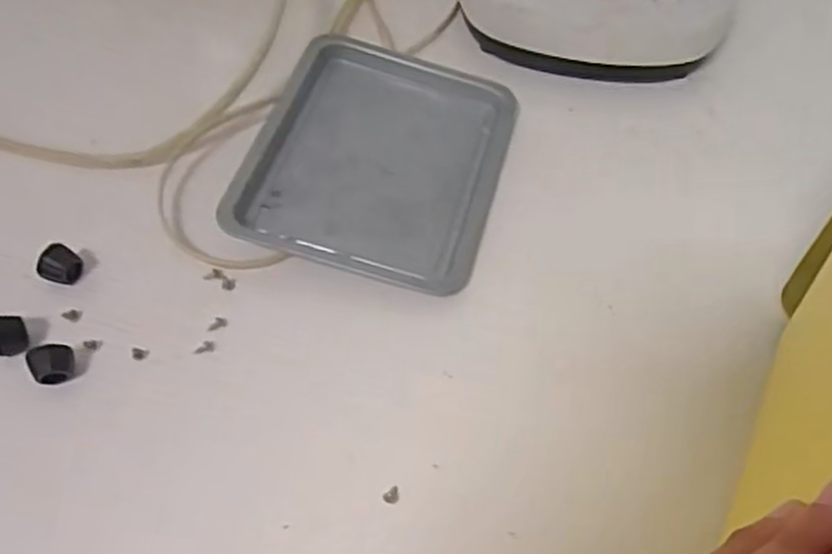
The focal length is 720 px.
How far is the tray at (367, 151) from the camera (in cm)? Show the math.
Edges: (260, 128), (494, 198)
True size: about 13.9 cm
Size in pixels = sqrt((494 - 260)^2 + (198 - 128)^2) = 244 px
Distance from the camera = focal length * true size / size in pixels = 720 * 13.9 / 244 = 41.0 cm
